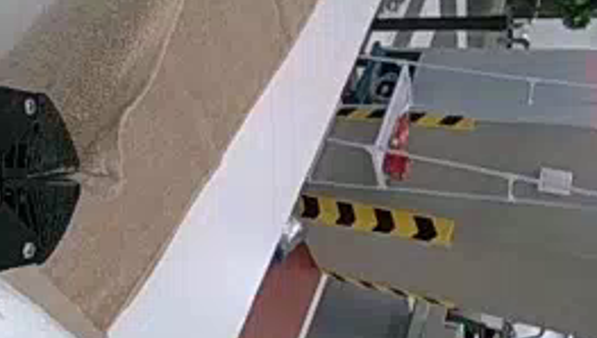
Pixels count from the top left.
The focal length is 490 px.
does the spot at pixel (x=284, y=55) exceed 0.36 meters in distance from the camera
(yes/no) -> Yes.
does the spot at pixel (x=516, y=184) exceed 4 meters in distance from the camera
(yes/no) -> No.
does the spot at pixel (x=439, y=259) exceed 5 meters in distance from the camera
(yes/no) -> No.
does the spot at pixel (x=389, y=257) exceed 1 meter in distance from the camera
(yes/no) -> Yes.
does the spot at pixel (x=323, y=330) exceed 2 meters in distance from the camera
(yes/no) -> Yes.
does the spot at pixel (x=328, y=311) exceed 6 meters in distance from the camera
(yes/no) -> No.
